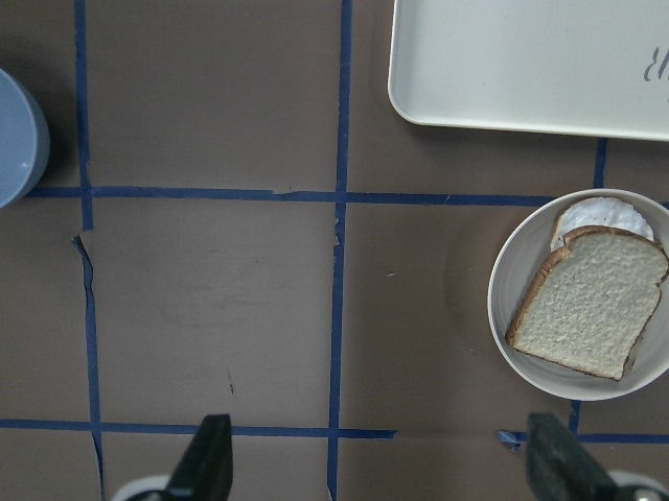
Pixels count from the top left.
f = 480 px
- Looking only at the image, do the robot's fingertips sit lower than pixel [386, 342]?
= yes
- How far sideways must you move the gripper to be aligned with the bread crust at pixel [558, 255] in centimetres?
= 17.5 to the right
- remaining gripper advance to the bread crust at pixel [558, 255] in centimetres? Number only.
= 25.4
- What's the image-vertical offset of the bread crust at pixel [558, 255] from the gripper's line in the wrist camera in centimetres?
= 2.8 up
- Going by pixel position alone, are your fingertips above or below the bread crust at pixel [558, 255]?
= below
